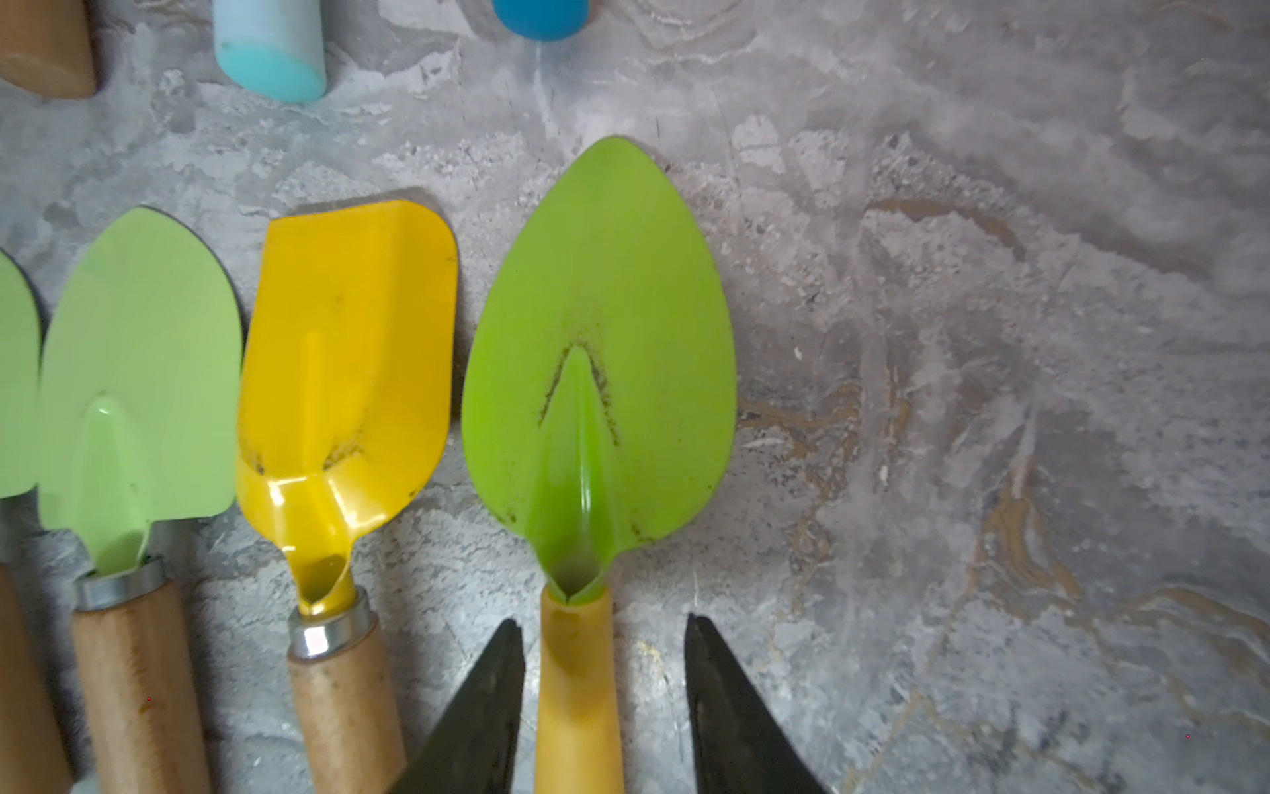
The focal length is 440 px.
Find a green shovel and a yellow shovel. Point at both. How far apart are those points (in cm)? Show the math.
Green shovel: at (602, 368), depth ~ 10.6 cm
Yellow shovel: at (350, 340), depth ~ 12.0 cm
Gap across the image ~ 6.8 cm
Depth gap = 12.0 - 10.6 = 1.4 cm
Total distance = sqrt(gap across the image**2 + depth gap**2) = sqrt(6.8**2 + 1.4**2) = 6.9 cm
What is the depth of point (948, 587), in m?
0.118
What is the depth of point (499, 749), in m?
0.080
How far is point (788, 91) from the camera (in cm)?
12.1
